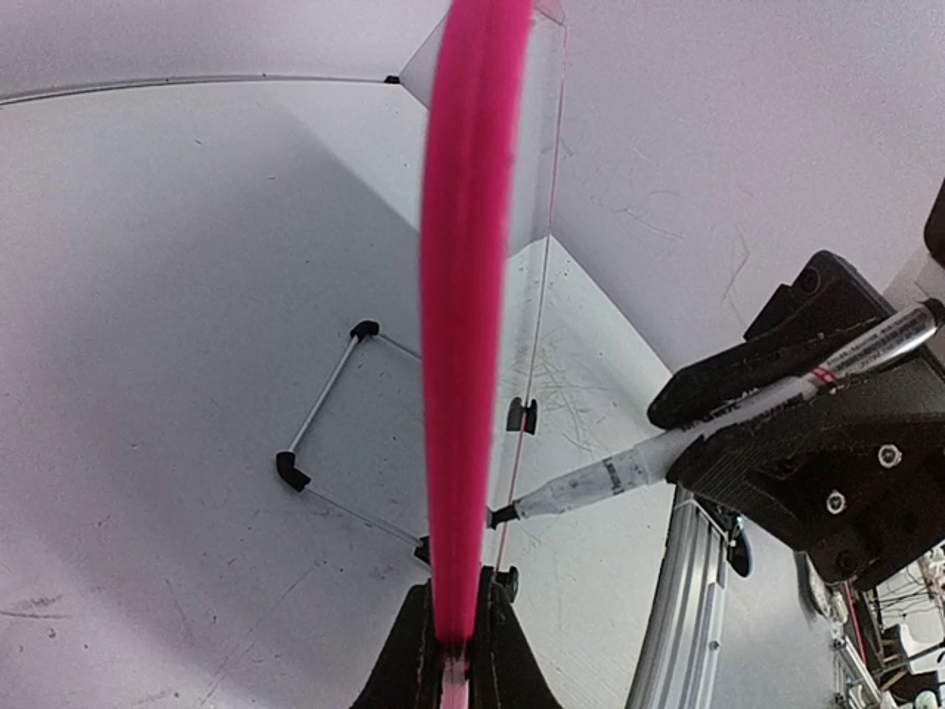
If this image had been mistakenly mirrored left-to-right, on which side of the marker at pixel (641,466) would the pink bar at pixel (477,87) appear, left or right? Right.
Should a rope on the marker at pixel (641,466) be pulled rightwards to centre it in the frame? No.
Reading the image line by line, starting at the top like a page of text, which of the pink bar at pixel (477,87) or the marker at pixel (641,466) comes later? The marker.
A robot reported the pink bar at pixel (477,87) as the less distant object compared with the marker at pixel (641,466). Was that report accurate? Yes.
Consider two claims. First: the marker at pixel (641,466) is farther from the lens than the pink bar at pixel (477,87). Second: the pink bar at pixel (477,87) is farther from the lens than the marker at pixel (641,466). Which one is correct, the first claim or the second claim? The first claim.
